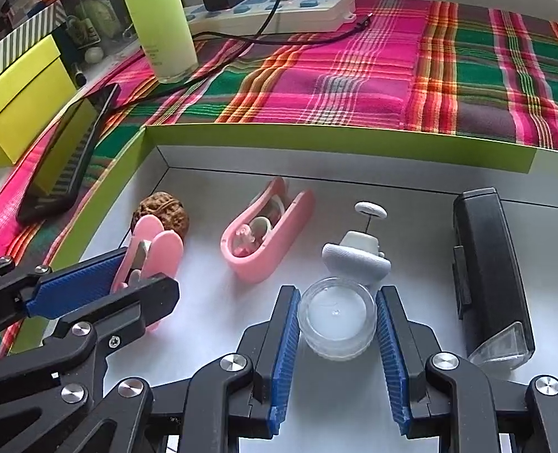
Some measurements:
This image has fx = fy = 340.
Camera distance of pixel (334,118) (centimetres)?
approx. 20.2 centimetres
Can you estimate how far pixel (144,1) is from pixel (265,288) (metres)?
approx. 0.262 metres
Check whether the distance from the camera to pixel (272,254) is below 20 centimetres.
yes
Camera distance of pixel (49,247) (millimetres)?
approx. 206 millimetres
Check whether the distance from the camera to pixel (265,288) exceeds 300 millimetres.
no
